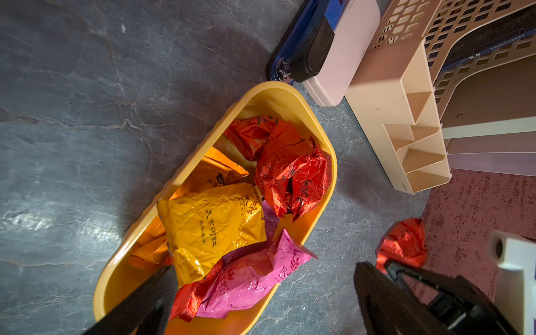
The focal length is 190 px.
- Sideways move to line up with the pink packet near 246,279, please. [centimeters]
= left 1.8
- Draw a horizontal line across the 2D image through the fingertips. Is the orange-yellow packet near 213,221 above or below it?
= above
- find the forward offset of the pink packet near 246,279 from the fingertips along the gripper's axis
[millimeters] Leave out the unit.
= 48
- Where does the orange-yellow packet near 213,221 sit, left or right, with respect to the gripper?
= left
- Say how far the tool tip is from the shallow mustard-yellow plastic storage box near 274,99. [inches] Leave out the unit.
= 6.2
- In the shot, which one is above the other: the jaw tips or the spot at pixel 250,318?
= the jaw tips
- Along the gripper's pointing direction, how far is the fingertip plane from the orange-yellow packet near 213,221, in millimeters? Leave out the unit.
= 50
